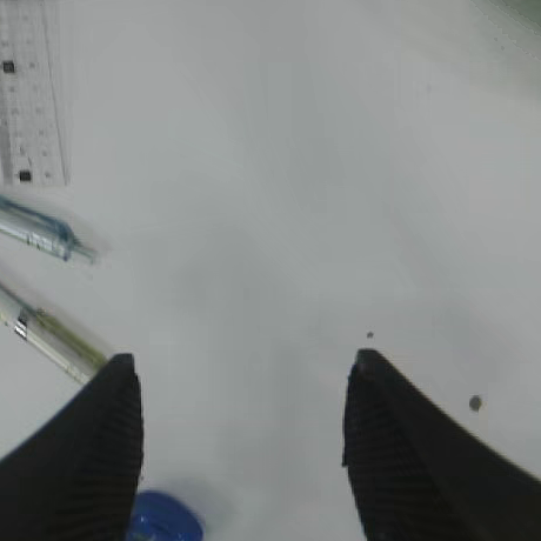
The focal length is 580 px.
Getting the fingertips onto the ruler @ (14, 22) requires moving 96 mm left, 57 mm up and 177 mm forward.
